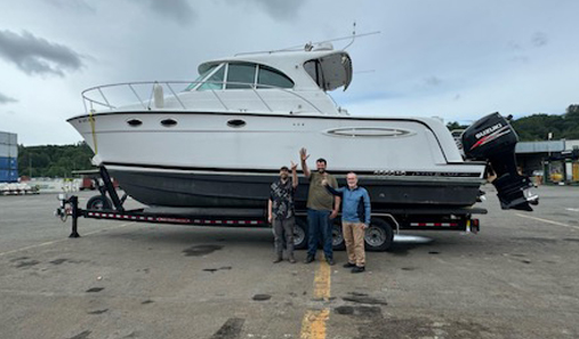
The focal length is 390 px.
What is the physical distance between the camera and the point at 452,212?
21.7 ft

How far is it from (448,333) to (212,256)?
153 inches

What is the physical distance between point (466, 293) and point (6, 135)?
4558 cm

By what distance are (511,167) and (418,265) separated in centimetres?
254

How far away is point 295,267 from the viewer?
5.41 m

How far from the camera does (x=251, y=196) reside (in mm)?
6722

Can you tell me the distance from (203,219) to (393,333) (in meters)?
4.28

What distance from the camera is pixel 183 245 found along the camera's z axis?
23.2 feet

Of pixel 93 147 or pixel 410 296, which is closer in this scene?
pixel 410 296

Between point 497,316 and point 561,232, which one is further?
point 561,232

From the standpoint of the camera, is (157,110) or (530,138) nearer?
(157,110)

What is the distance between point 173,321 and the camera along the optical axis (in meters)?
3.48

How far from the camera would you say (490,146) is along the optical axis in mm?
6417

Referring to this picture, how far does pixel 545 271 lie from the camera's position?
5305 millimetres

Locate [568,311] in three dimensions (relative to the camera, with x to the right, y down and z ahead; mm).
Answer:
(2618, 1328, 3746)

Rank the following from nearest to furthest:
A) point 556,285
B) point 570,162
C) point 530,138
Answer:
point 556,285
point 570,162
point 530,138

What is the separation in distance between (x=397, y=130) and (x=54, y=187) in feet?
121

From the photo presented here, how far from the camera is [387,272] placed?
518 centimetres

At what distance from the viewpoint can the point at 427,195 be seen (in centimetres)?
645

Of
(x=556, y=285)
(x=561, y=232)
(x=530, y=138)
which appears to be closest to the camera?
(x=556, y=285)

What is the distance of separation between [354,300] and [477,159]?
395cm

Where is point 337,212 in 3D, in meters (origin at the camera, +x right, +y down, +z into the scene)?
(0.67, 0.61, 5.52)

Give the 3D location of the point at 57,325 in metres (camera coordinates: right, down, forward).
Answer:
(-2.02, 1.36, 3.41)
